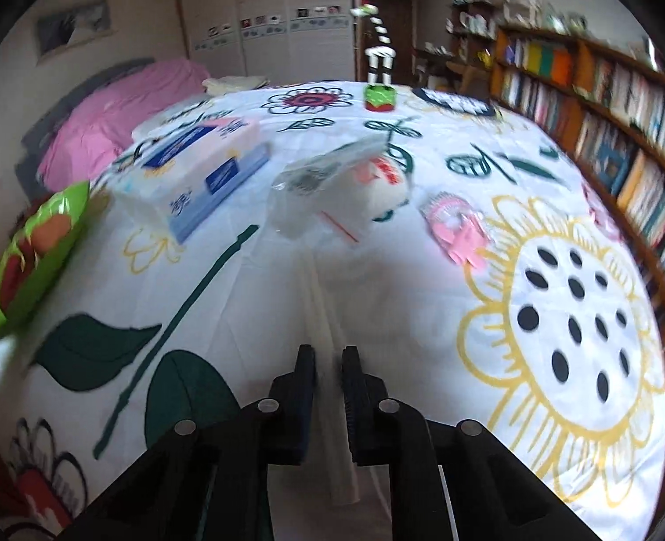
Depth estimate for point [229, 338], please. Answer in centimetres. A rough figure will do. ~14 centimetres
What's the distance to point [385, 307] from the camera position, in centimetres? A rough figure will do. ~14 centimetres
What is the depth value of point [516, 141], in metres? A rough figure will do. ~0.29 metres
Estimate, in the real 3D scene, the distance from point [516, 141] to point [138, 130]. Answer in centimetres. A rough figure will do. ~163 centimetres
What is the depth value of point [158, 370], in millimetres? ~123 millimetres
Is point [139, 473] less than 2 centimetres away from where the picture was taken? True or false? false
